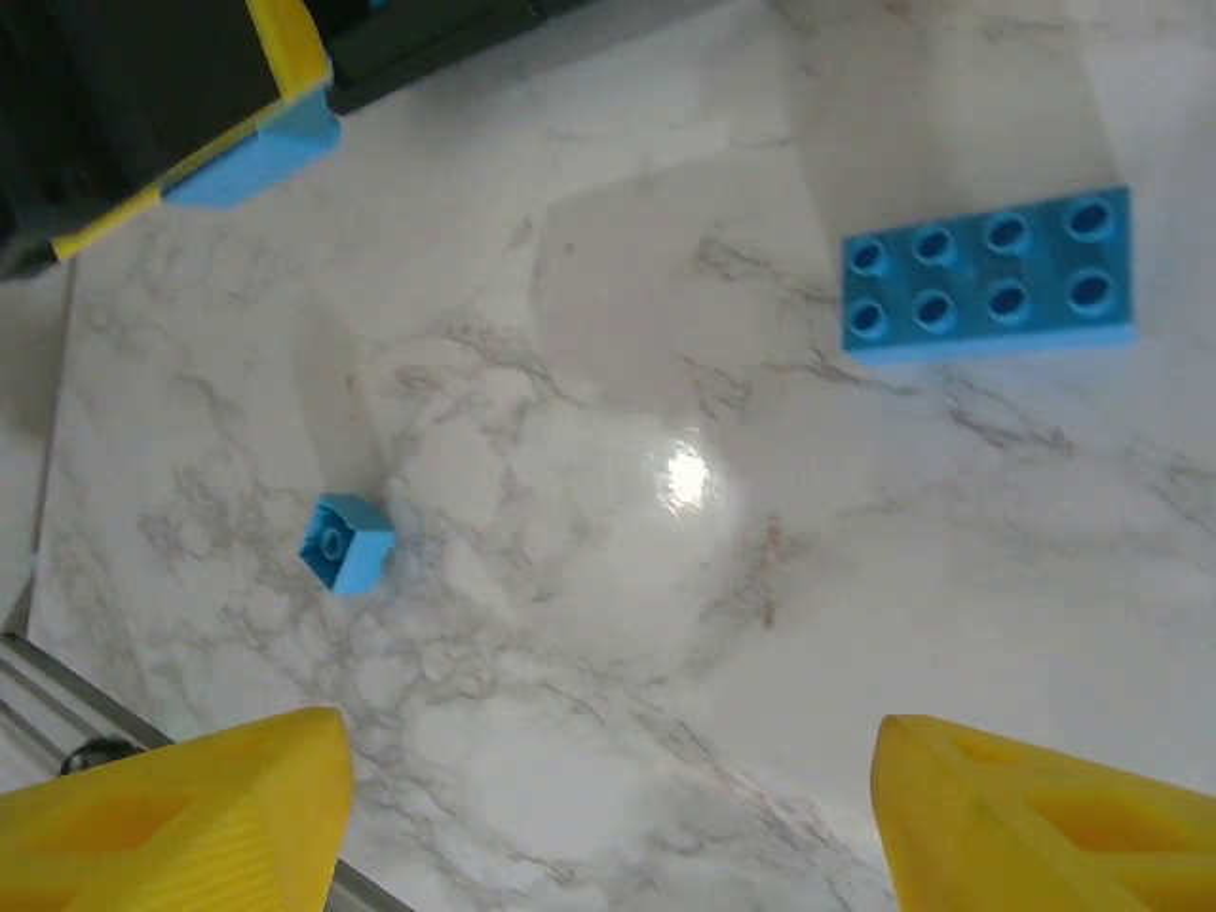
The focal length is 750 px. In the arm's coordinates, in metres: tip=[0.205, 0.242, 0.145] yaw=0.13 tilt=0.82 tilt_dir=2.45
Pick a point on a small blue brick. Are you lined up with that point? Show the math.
Small blue brick: pixel (348, 544)
Going straight down, the gripper lands at: (906, 652)
Error right in the picture: about -0.212 m
Error up in the picture: about 0.030 m
Picture right, in the arm's axes = (cos(yaw), sin(yaw)) = (cos(0.13), sin(0.13)) = (0.992, 0.130)
Picture up, in the arm's axes = (-sin(yaw), cos(yaw)) = (-0.130, 0.992)
Move = error right * picture right + error up * picture up = -0.212 * (0.992, 0.130) + 0.030 * (-0.130, 0.992) = (-0.214, 0.002) m
Goal = tip + move = (0.205, 0.242) + (-0.214, 0.002) = (-0.009, 0.244) m
Distance to move = sqrt((-0.214)^2 + 0.002^2) = 0.214 m
Lined up (within 0.02 m)? 0.214 >= 0.02, so no
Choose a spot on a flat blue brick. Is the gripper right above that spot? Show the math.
Flat blue brick: pixel (988, 270)
Going straight down, the gripper lands at: (906, 652)
Error right in the picture: about 0.029 m
Error up in the picture: about 0.092 m
Picture right, in the arm's axes = (cos(yaw), sin(yaw)) = (cos(0.13), sin(0.13)) = (0.992, 0.130)
Picture up, in the arm's axes = (-sin(yaw), cos(yaw)) = (-0.130, 0.992)
Move = error right * picture right + error up * picture up = 0.029 * (0.992, 0.130) + 0.092 * (-0.130, 0.992) = (0.017, 0.095) m
Goal = tip + move = (0.205, 0.242) + (0.017, 0.095) = (0.222, 0.337) m
Distance to move = sqrt(0.017^2 + 0.095^2) = 0.097 m
Lined up (within 0.02 m)? 0.097 >= 0.02, so no
